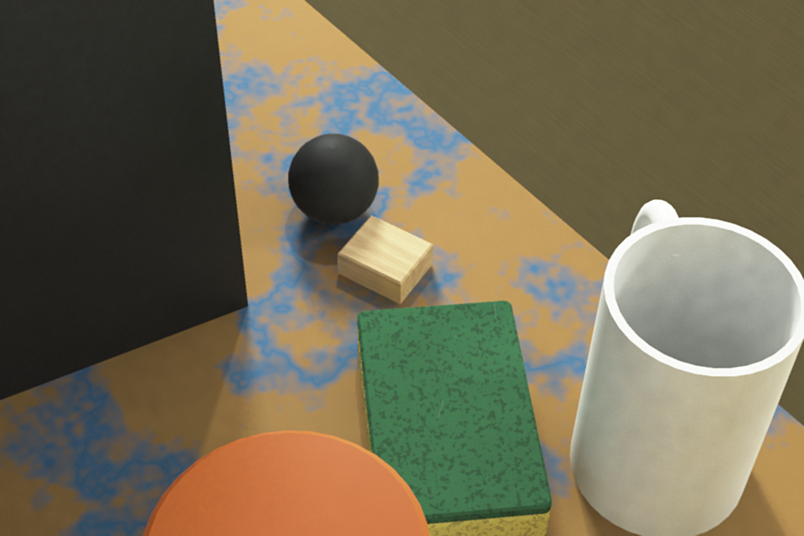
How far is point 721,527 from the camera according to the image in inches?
20.01

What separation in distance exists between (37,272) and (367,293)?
0.470ft

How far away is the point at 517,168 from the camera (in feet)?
3.610

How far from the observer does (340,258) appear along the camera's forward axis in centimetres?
57.6

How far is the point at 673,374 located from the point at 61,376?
0.253 meters

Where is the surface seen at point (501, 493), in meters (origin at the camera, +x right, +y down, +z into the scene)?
(0.036, 0.081, 0.487)

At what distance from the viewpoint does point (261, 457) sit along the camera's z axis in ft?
1.160

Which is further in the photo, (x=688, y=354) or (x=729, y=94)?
(x=729, y=94)

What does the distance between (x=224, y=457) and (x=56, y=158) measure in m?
0.159

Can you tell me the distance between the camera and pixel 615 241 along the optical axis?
1.038m

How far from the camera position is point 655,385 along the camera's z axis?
439 millimetres

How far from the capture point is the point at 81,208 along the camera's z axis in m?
0.488

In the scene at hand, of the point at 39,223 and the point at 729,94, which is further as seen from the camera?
the point at 729,94

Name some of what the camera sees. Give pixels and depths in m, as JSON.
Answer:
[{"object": "block", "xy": [385, 259], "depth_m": 0.572}, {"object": "mug", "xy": [665, 410], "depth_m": 0.445}]

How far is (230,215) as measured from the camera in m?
0.528

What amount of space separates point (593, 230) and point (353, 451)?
2.372 feet

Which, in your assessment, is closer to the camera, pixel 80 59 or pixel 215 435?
pixel 80 59

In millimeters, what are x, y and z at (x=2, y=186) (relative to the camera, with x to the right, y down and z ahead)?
(-136, -28, 463)
